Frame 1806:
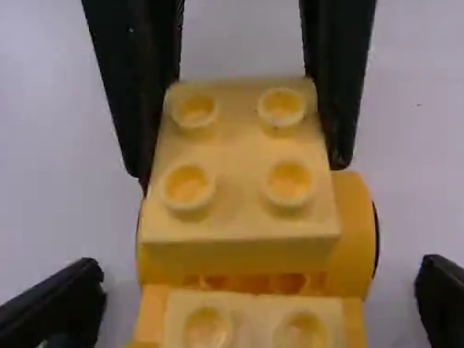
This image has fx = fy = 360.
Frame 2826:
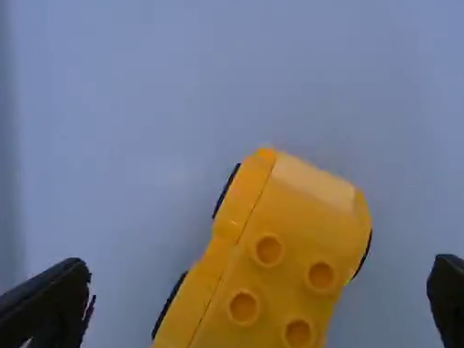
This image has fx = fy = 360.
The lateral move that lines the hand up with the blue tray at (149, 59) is 5.8 cm to the left.
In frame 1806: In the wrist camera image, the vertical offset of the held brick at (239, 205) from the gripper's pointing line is 3.8 cm up.
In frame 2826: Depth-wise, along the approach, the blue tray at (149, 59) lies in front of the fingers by 11.5 cm.
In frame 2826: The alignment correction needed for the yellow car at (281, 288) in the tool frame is 0.6 cm to the right and 1.6 cm down.
